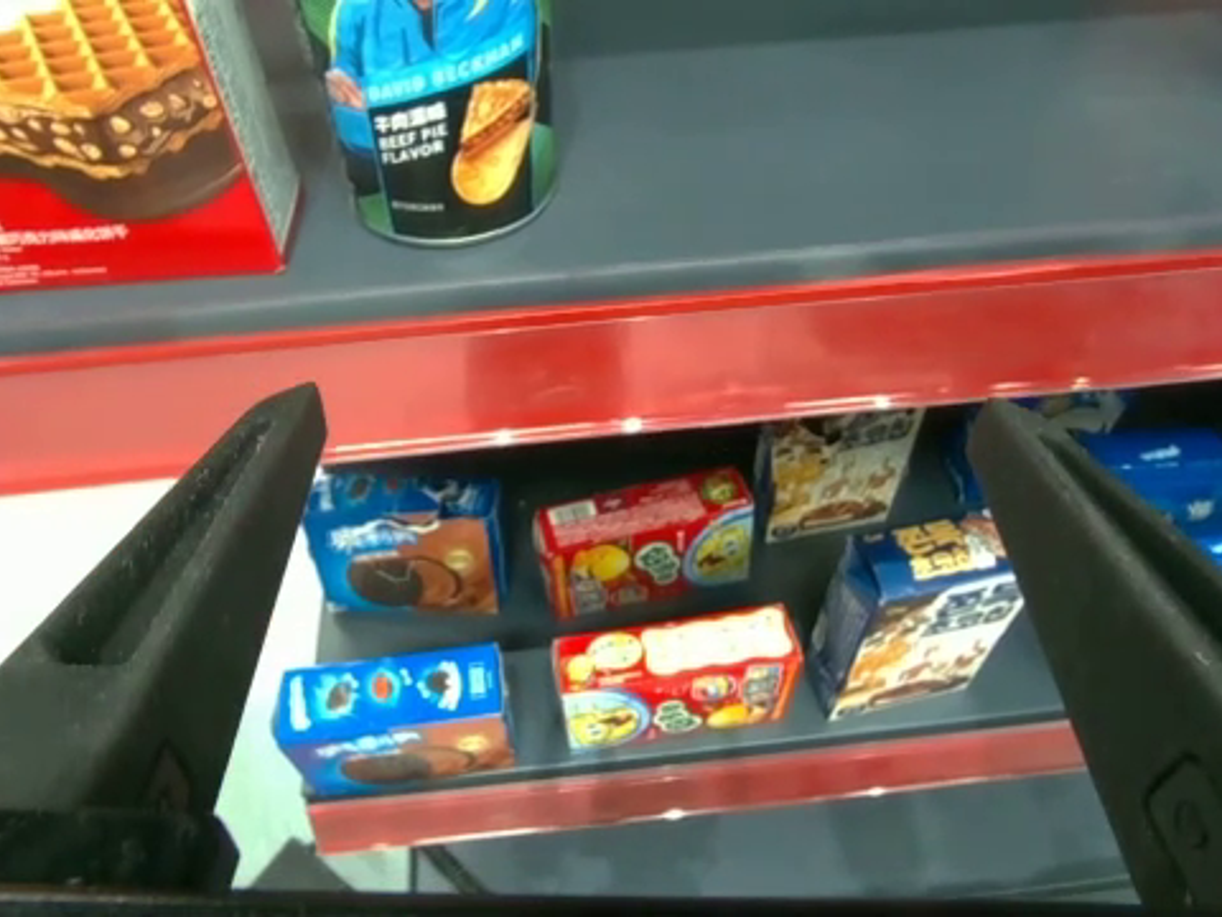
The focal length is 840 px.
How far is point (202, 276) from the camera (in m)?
0.249
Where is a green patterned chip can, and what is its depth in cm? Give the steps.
Pixel: (434, 115)
Opposite edges: (338, 125), (546, 117)
Span in the image = √((546 − 338)² + (125 − 117)²) = 208 px
Physical span ≈ 5.9 cm
Distance from the camera = focal length × physical span / span in the image = 840 × 5.9 / 208 = 23.8 cm
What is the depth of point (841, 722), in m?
0.569
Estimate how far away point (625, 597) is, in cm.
62.2
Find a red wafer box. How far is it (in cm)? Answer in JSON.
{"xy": [72, 128], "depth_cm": 21.0}
